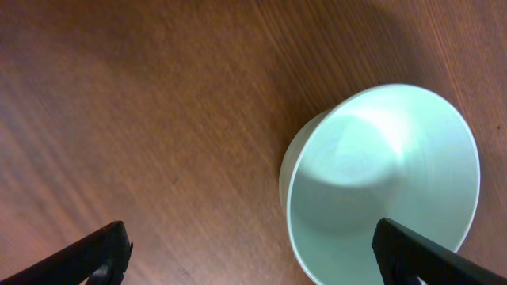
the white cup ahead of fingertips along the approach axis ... 9.2 centimetres
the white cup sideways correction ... right: 9.3 centimetres
